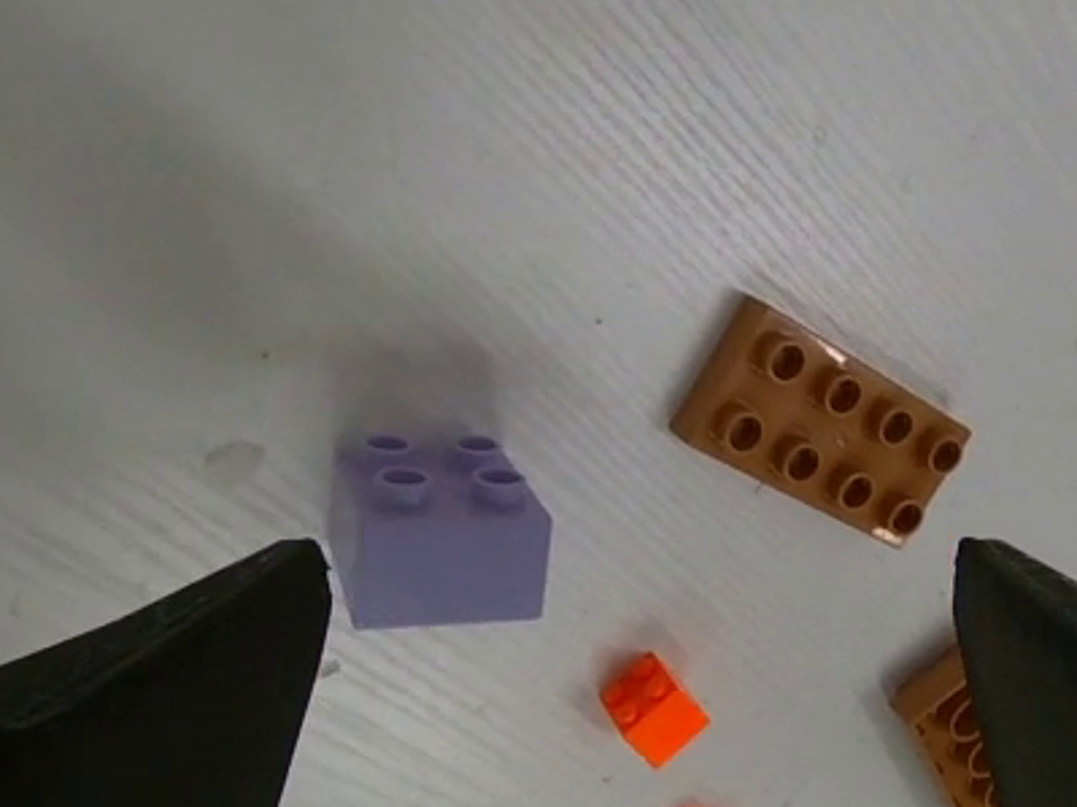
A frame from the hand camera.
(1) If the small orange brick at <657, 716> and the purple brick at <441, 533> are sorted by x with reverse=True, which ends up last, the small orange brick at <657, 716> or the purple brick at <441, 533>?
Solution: The purple brick
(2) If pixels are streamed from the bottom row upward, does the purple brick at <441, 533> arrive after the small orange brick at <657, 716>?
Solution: Yes
